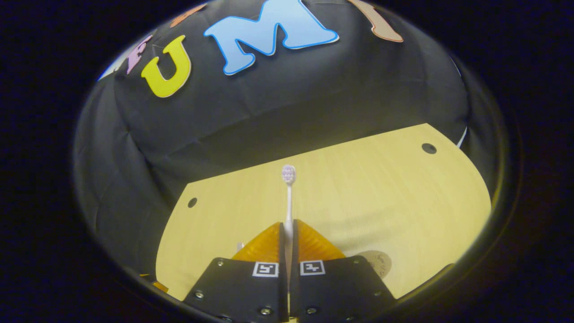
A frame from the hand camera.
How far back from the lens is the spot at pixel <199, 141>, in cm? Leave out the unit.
47.9
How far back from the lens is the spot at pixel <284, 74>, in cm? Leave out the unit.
31.1
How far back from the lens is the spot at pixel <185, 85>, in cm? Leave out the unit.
32.1
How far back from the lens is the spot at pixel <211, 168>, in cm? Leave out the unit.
57.2
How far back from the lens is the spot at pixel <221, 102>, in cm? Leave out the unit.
37.3
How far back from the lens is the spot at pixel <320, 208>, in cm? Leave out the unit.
30.0
